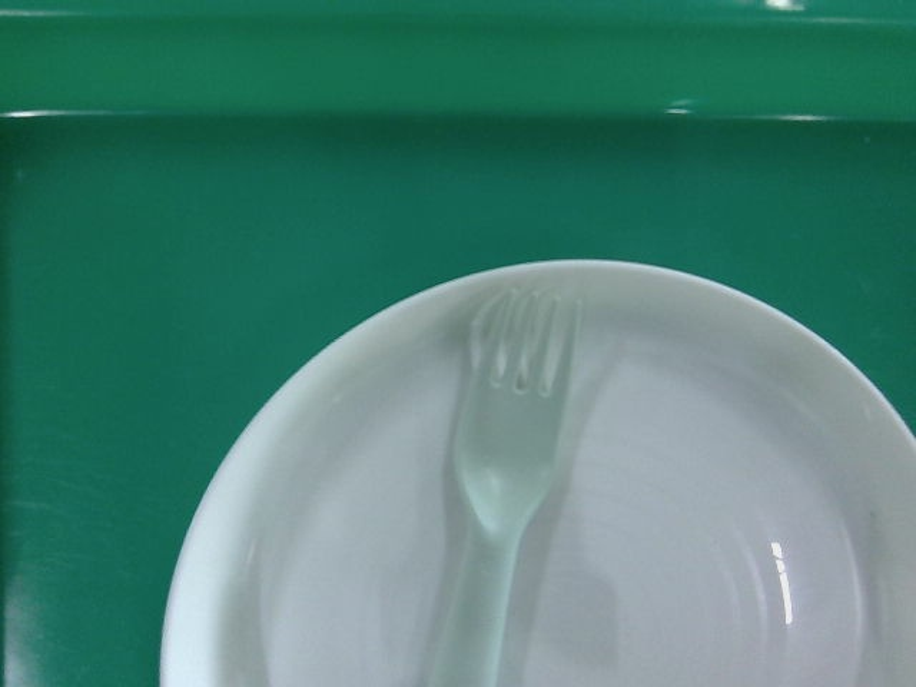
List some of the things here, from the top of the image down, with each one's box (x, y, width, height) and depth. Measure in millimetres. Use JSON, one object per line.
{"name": "green plastic tray", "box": [0, 0, 916, 687], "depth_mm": 167}
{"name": "white plate", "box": [162, 262, 754, 425], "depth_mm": 166}
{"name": "light green plastic fork", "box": [428, 291, 152, 396], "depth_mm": 163}

